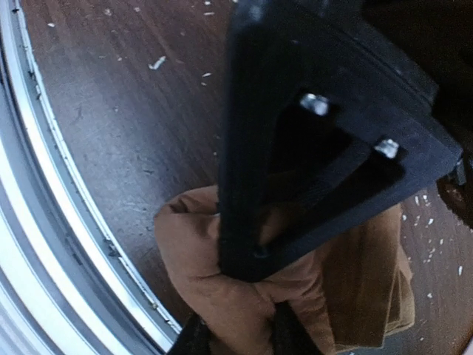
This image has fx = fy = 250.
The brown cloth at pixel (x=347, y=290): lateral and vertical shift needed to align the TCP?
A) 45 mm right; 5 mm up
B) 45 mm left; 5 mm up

A

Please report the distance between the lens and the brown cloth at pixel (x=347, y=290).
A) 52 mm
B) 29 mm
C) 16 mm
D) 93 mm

D

